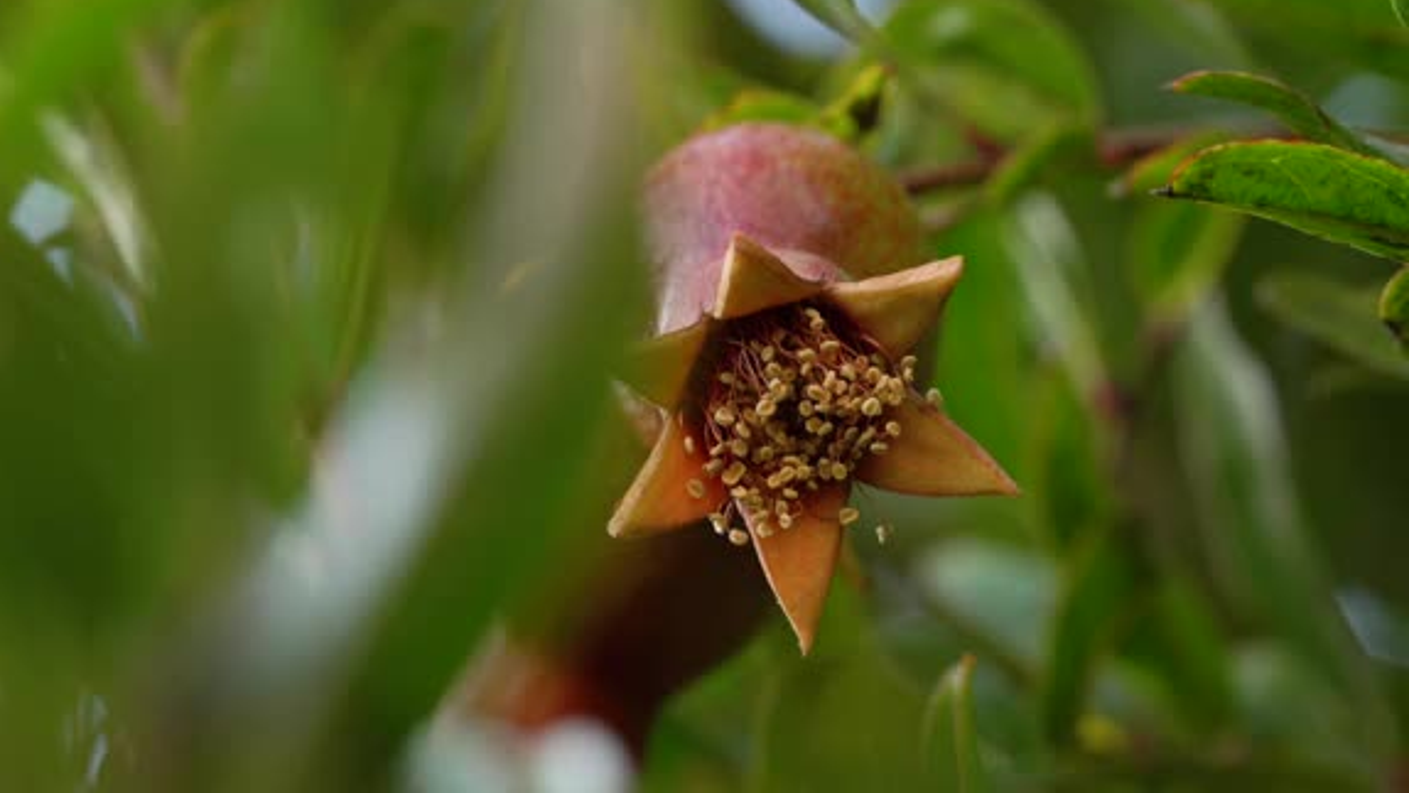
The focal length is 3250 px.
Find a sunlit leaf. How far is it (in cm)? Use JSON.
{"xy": [1275, 106], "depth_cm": 29.0}
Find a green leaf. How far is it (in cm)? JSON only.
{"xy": [1260, 511], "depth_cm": 39.2}
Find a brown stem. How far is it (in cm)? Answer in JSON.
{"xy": [995, 155], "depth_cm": 36.3}
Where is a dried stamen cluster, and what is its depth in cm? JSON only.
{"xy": [794, 418], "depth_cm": 31.6}
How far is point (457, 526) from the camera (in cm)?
20.9
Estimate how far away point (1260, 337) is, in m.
0.456
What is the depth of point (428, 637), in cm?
21.3
